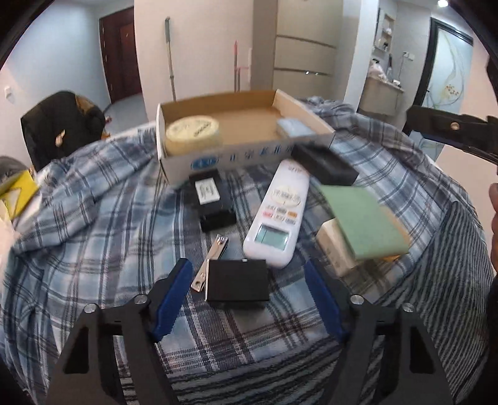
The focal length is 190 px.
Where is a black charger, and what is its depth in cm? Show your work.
Pixel: (211, 201)
Endpoints: (196, 204), (230, 195)
Span in the image = √((230 - 196)² + (204 - 195)²) = 35 px
Actual span ≈ 3.3 cm
Depth = focal length · actual span / span in the image = 190 · 3.3 / 35 = 17.9 cm
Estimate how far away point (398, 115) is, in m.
1.657
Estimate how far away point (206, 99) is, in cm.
30.4
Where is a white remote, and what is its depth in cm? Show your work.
Pixel: (279, 215)
Endpoints: (260, 205), (301, 220)
Span in the image = √((301 - 260)² + (220 - 205)²) = 44 px
Actual span ≈ 4.0 cm
Depth = focal length · actual span / span in the image = 190 · 4.0 / 44 = 17.3 cm
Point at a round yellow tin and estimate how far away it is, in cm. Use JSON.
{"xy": [192, 134], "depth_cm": 19.5}
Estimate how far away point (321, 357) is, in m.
0.093
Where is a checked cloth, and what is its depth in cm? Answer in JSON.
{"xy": [93, 237], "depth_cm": 15.6}
